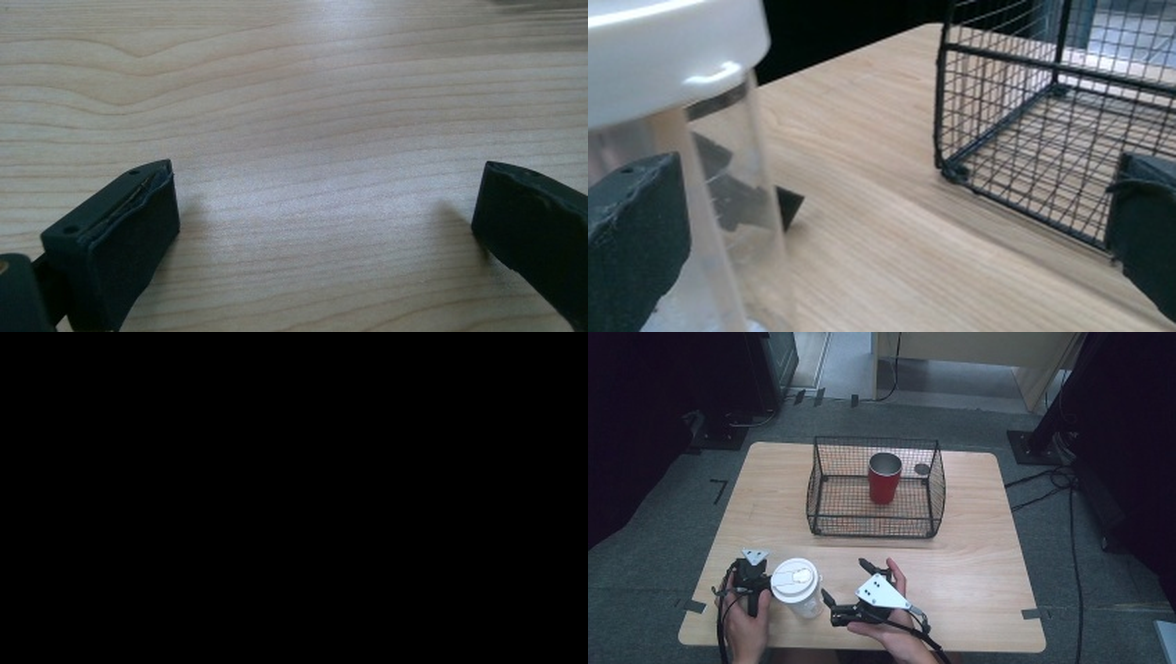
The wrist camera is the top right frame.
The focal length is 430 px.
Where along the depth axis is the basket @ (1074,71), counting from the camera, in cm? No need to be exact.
Close to 21 cm.
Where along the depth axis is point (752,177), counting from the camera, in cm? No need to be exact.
It's about 13 cm away.
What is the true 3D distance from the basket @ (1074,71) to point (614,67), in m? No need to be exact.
I'd say 0.20 m.
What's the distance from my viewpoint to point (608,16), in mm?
It's roughly 79 mm from the lens.
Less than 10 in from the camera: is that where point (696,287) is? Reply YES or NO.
YES
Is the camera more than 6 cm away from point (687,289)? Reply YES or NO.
YES
